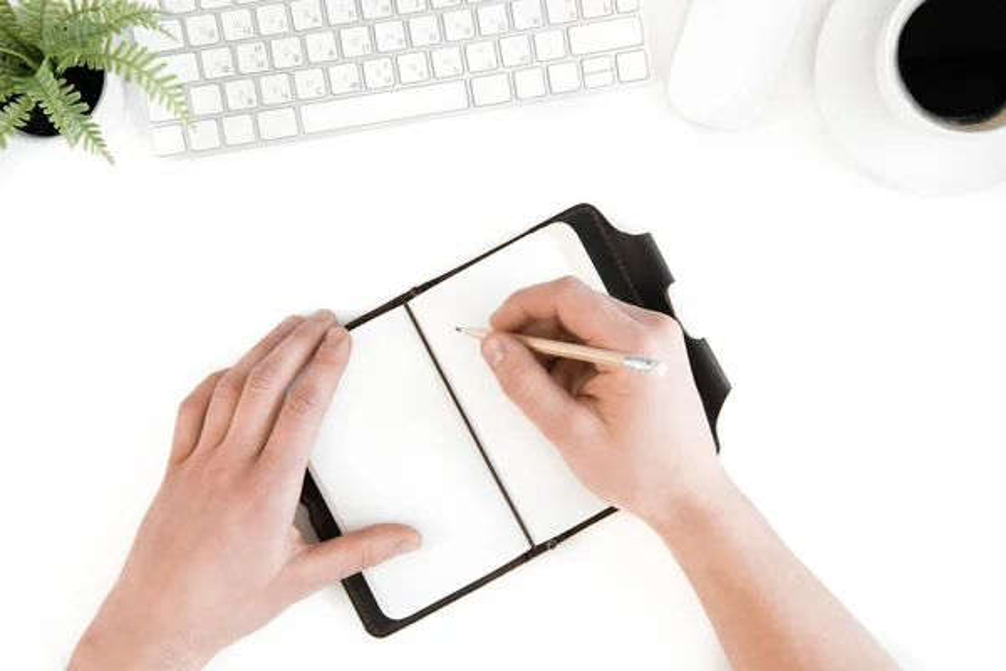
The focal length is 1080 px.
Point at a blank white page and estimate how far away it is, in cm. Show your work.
Pixel: (482, 388)
Opposite edges: (488, 257), (539, 542)
Apparent size = sqrt((539 - 488)^2 + (542 - 257)^2) = 290 px
Real size ≈ 16.3 cm
Depth = focal length * real size / apparent size = 1080 * 16.3 / 290 = 60.7 cm
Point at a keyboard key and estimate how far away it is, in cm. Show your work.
Pixel: (384, 106)
Opposite edges: (300, 119), (466, 94)
Apparent size = sqrt((466 - 300)^2 + (119 - 94)^2) = 168 px
Real size ≈ 9.3 cm
Depth = focal length * real size / apparent size = 1080 * 9.3 / 168 = 59.8 cm
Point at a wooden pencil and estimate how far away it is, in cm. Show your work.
Pixel: (580, 353)
Opposite edges: (455, 329), (666, 369)
Apparent size = sqrt((666 - 455)^2 + (369 - 329)^2) = 215 px
Real size ≈ 10.5 cm
Depth = focal length * real size / apparent size = 1080 * 10.5 / 215 = 52.7 cm
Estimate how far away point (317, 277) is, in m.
0.612
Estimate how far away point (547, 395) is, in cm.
56.1
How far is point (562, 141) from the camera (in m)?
0.613
